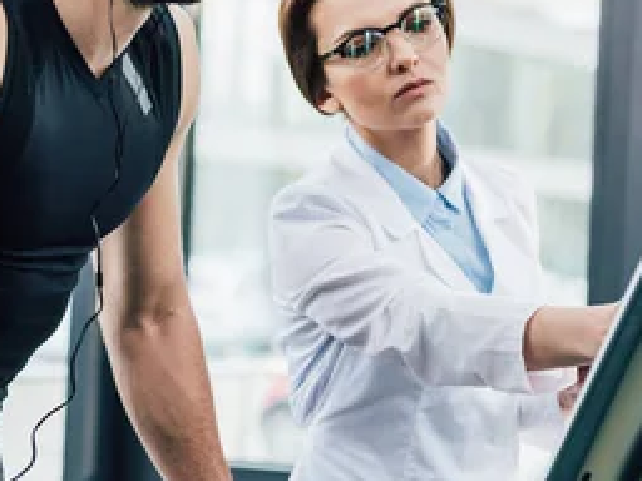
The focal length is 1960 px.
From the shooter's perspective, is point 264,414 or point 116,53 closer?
point 116,53

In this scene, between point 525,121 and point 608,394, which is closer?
point 608,394

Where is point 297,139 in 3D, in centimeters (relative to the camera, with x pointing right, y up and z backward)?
(-4, 17, -327)

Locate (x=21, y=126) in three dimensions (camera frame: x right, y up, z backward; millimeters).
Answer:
(-277, 105, -1808)

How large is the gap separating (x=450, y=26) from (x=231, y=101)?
3.43 ft

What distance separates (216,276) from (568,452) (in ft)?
6.58

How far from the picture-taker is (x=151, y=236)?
6.96 ft

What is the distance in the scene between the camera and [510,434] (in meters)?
2.21

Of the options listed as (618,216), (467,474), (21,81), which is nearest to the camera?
(21,81)

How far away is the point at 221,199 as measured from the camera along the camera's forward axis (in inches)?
130

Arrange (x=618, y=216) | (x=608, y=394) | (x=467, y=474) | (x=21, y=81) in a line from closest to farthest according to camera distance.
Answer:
(x=608, y=394), (x=21, y=81), (x=467, y=474), (x=618, y=216)

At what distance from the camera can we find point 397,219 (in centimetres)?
219

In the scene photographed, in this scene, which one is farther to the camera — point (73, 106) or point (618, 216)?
point (618, 216)

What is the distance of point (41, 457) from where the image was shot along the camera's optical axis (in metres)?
3.38

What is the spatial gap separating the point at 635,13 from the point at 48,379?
1.19 meters

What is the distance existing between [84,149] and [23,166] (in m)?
0.07

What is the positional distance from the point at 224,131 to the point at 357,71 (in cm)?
111

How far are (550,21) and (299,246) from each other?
112 centimetres

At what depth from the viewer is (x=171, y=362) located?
2.12 m

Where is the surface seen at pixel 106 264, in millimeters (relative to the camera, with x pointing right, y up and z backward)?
(-234, -26, -2147)

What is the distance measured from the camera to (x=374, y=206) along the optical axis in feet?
7.18

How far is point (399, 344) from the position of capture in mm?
2006

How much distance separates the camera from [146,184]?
201cm
